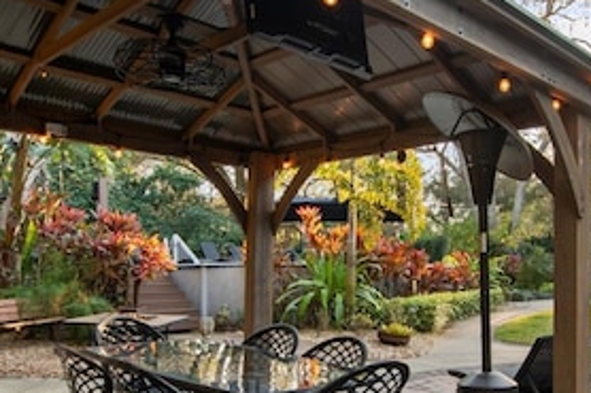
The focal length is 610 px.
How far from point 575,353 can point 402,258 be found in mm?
8831

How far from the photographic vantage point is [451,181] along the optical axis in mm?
23918

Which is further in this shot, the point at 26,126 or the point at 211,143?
the point at 211,143

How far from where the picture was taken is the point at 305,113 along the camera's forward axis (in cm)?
575

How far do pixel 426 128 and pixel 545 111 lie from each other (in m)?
1.72

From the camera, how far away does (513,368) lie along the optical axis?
23.2 ft

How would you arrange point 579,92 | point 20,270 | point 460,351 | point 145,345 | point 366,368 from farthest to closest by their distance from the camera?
point 20,270 > point 460,351 > point 145,345 > point 579,92 > point 366,368

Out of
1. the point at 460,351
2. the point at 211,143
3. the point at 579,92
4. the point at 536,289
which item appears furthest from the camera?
the point at 536,289

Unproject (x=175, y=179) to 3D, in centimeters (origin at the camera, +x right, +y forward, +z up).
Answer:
(-355, 1947, 41)

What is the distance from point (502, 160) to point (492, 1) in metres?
1.15

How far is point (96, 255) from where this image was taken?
33.9 ft

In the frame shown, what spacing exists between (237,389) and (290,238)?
10985 mm

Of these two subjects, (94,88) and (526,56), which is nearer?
(526,56)

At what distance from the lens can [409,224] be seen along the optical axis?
11.7 metres

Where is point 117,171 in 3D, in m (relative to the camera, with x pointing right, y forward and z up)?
(-5.20, 19.38, 0.65)

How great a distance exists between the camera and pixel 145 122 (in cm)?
602

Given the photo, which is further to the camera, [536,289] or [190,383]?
[536,289]

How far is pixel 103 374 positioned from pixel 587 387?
289cm

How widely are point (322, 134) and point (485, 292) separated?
2.72 m

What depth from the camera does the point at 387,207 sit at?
11051 mm

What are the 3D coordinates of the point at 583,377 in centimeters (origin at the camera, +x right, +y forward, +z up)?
(180, 354, -113)

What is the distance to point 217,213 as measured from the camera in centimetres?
1980

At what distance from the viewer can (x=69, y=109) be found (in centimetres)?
558
